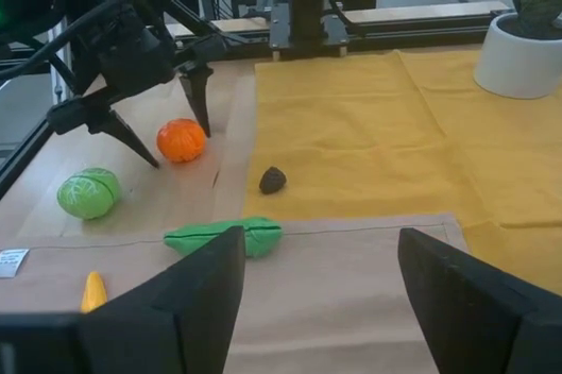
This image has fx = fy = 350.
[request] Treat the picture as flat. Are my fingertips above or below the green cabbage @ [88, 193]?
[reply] below
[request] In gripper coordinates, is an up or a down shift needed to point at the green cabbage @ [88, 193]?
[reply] down
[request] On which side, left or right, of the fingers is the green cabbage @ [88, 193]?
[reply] left
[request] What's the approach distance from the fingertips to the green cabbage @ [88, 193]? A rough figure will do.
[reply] 0.19 metres
